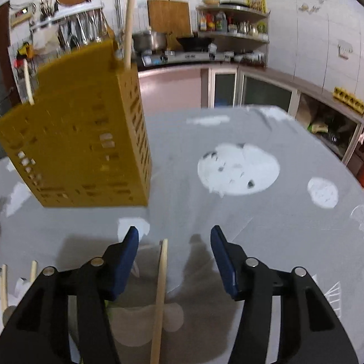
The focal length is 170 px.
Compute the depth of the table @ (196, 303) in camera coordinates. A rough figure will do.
Looks like 106 millimeters.
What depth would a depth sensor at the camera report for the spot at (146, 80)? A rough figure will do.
Its depth is about 908 millimeters.
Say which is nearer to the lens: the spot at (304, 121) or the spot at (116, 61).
It looks like the spot at (116, 61) is nearer.
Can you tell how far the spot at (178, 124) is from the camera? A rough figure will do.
That's 290 millimeters.
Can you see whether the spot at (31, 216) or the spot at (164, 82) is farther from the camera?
Looks like the spot at (164, 82).
